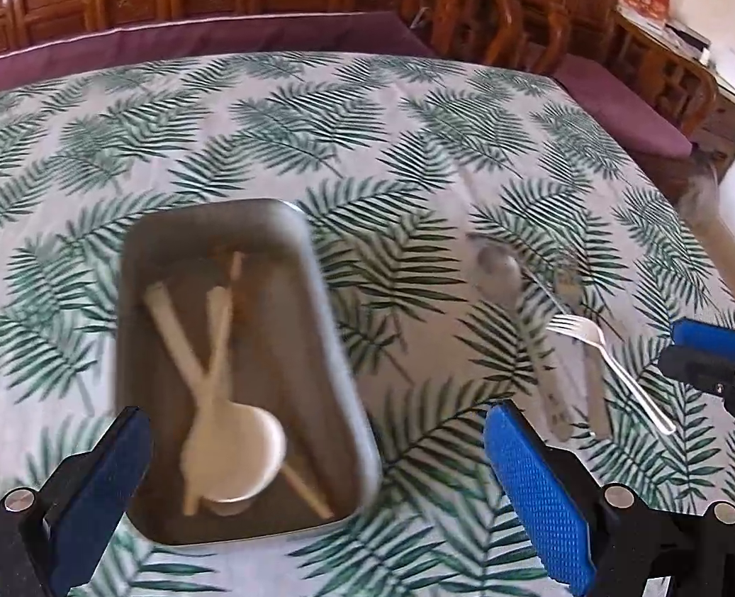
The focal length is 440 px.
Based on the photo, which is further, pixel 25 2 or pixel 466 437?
pixel 25 2

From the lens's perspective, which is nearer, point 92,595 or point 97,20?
point 92,595

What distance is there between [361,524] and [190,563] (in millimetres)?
97

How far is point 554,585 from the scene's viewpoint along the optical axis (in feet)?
0.688

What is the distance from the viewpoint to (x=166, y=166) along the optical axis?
1.218 ft

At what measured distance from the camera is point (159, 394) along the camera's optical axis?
24.2cm

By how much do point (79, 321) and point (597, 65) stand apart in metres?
1.629

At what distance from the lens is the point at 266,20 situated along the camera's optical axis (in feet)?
3.052

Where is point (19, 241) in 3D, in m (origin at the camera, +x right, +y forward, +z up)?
(-0.300, 0.288, 0.049)

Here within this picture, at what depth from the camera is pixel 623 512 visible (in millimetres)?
70

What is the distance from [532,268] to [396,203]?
136mm

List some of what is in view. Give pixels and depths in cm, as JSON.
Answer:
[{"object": "white ladle", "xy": [243, 454], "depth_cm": 20.6}, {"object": "palm-leaf tablecloth", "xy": [36, 201], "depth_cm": 31.8}, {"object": "fork", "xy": [604, 364], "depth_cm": 31.8}, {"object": "metal spoon", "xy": [498, 272], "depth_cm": 35.5}, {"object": "metal tray", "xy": [345, 372], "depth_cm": 21.9}]

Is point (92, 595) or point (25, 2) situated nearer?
point (92, 595)

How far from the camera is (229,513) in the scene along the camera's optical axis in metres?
0.189

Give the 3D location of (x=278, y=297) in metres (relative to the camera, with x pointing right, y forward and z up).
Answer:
(-0.062, 0.299, 0.001)

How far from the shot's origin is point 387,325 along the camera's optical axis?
30.5 cm

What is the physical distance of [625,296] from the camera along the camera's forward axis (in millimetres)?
372

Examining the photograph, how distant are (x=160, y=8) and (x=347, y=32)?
53.4 centimetres
